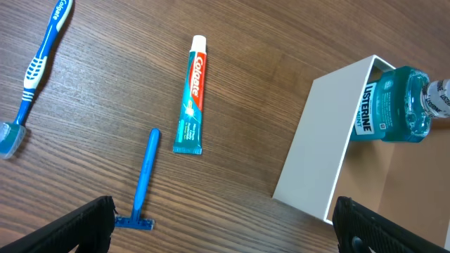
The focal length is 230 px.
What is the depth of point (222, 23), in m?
0.308
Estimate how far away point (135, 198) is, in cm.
25.0
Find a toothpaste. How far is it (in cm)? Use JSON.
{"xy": [188, 139], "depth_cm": 27.0}
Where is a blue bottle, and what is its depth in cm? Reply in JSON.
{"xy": [405, 100], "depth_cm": 21.0}
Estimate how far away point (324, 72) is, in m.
0.350
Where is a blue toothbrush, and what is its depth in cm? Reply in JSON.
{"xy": [13, 130], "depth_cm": 22.1}
